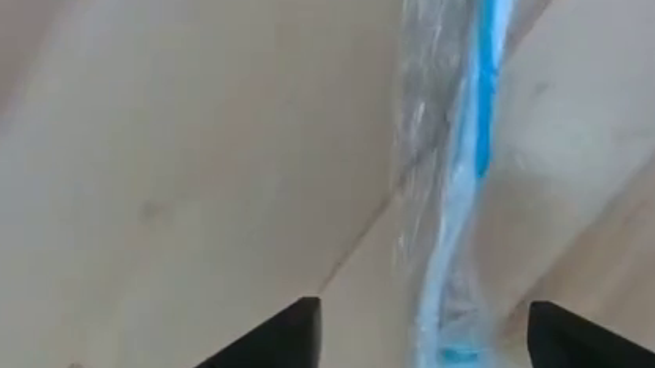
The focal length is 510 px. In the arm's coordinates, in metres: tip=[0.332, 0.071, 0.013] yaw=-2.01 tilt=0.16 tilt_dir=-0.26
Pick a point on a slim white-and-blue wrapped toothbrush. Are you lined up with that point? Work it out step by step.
Slim white-and-blue wrapped toothbrush: pixel (458, 198)
Spot straight below the gripper: (419, 283)
Gap right in the image ≈ 0.009 m
Gap up in the image ≈ 0.022 m
Image right, in the arm's axes = (cos(yaw), sin(yaw)) = (cos(-2.01), sin(-2.01)) = (-0.425, -0.905)
Image up, in the arm's axes = (-sin(yaw), cos(yaw)) = (0.905, -0.425)
Move = gap right × image right + gap up × image up = 0.009 × (-0.425, -0.905) + 0.022 × (0.905, -0.425) = (0.016, -0.017) m
New position = tip + move = (0.332, 0.071) + (0.016, -0.017) = (0.348, 0.054) m
Length of the move = √(0.016² + (-0.017)²) = 0.023 m
Lined up (within 0.02 m)? 0.023 ≥ 0.02, so no
